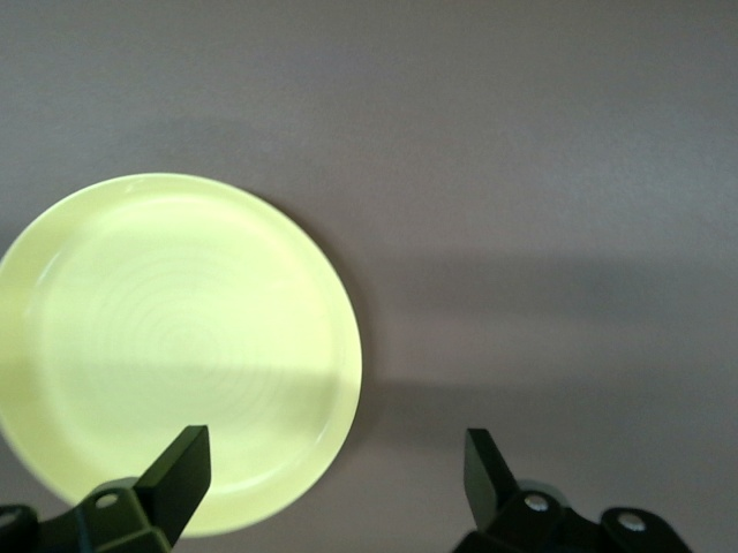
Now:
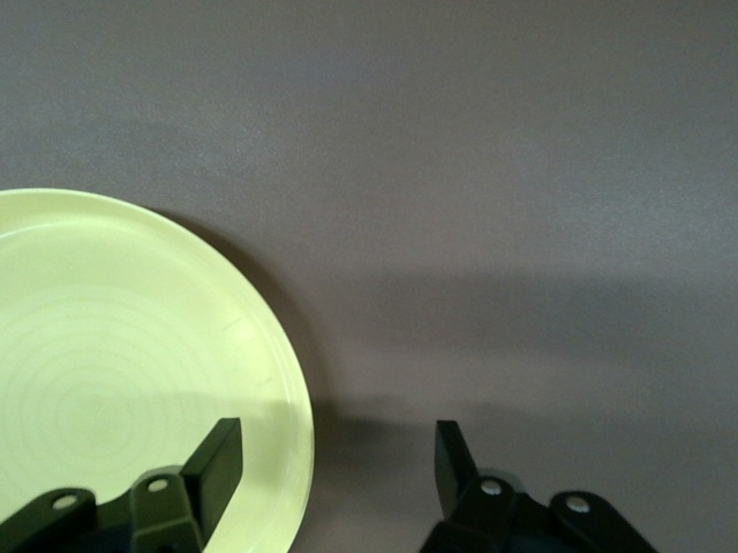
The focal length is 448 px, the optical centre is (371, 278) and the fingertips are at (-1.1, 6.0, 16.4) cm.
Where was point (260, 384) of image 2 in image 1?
[320, 332]
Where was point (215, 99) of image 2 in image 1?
[272, 98]
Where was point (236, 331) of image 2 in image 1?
[301, 285]
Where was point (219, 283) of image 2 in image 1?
[288, 247]
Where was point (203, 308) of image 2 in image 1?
[274, 265]
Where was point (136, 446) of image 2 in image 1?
[220, 374]
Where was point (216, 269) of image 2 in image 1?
[286, 233]
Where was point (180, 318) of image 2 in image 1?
[256, 274]
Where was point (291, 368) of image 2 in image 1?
[346, 318]
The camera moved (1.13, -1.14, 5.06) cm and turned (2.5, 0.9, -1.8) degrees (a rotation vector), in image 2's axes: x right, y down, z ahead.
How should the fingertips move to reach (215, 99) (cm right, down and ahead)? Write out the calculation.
Same point in image 1: (272, 98)
Lens distortion: small
Without the rotation = (272, 98) rotated by (-2.5, -0.9, 1.8) degrees = (272, 117)
Disparity in x = 272 − 215 = 57 px
Pixels from centre = 272 − 371 = -99 px
Depth = (focal length × move right − pixels from centre × move ahead) ÷ disparity = (448 × 1.13 − (-99) × 5.06) ÷ 57 = (506.24 − (-500.94)) ÷ 57 = 1007.18 ÷ 57 = 17.7 cm
Right of the camera = (x − centre x) × depth ÷ focal length = (215 − 371) × 17.7 ÷ 448 = -6.2 cm
Down from the camera = (y − centre y) × depth ÷ focal length = (99 − 278) × 17.7 ÷ 448 = -7.1 cm
From the fingertips = (right, down, depth) − fingertips = (-6.2, -7.1, 17.7) − (-1.1, 6.0, 16.4) = (-5.1, -13.1, 1.3) cm
Would closing now pinch that exact spot? no
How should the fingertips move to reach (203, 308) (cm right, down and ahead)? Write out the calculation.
Same point in image 1: (274, 265)
Lens distortion: small
Without the rotation = (274, 265) rotated by (-2.5, -0.9, 1.8) degrees = (267, 281)
Disparity in x = 267 − 203 = 64 px
Pixels from centre = 267 − 371 = -104 px
Depth = (focal length × move right − pixels from centre × move ahead) ÷ disparity = (448 × 1.13 − (-104) × 5.06) ÷ 64 = (506.24 − (-526.24)) ÷ 64 = 1032.48 ÷ 64 = 16.1 cm
Right of the camera = (x − centre x) × depth ÷ focal length = (203 − 371) × 16.1 ÷ 448 = -6.0 cm
Down from the camera = (y − centre y) × depth ÷ focal length = (308 − 278) × 16.1 ÷ 448 = 1.1 cm
From the fingertips = (right, down, depth) − fingertips = (-6.0, 1.1, 16.1) − (-1.1, 6.0, 16.4) = (-4.9, -4.9, -0.3) cm
Would closing now pinch that exact spot? no
